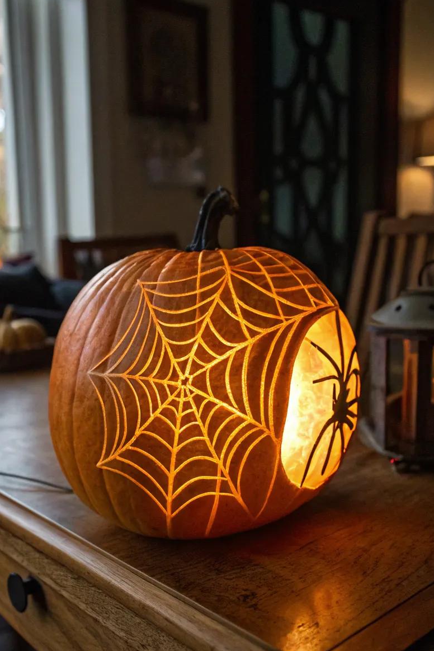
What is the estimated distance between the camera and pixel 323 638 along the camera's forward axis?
38cm

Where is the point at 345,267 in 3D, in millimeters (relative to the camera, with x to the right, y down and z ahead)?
(786, -357, 3948)

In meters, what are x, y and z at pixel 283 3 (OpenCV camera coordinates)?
(0.36, -1.73, 3.46)

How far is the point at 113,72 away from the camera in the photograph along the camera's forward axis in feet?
9.05

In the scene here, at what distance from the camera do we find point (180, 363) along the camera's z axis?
47cm

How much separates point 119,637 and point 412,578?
0.69 feet

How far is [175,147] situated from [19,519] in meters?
2.62

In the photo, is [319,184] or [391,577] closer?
[391,577]

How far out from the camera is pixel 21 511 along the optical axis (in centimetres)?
57

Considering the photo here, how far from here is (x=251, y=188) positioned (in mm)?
3266

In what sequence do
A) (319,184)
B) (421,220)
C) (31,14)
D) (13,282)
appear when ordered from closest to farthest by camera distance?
(421,220) < (13,282) < (31,14) < (319,184)

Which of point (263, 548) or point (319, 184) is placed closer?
point (263, 548)

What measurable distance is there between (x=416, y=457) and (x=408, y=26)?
4166 mm

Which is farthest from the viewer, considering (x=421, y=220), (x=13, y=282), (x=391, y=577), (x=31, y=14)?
(x=31, y=14)

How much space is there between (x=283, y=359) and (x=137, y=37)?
8.71ft

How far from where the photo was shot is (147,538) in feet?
1.72

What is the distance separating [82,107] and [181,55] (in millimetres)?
557

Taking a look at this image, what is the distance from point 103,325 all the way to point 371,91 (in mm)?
3875

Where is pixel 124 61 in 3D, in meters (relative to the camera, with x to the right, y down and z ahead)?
(-0.40, -1.14, 2.79)

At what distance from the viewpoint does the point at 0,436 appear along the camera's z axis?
0.81 meters

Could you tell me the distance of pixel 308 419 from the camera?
504mm

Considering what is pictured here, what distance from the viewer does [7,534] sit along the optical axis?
1.90ft

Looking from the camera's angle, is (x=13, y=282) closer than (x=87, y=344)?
No
